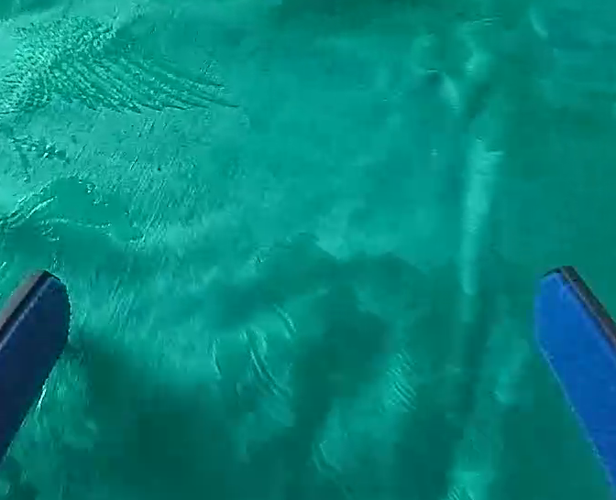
* **distance camera to the spot at column 451, row 297:** 12.7 cm
* **the spot at column 34, row 144 camera distance:** 13.6 cm
* **lens-to-spot at column 296, row 387 distance:** 11.7 cm
* **dist the spot at column 549, row 151 to the spot at column 451, row 297:** 5.5 cm
* **the spot at column 549, row 151 z-depth:** 14.7 cm
* **the spot at column 211, row 294 depth:** 12.4 cm
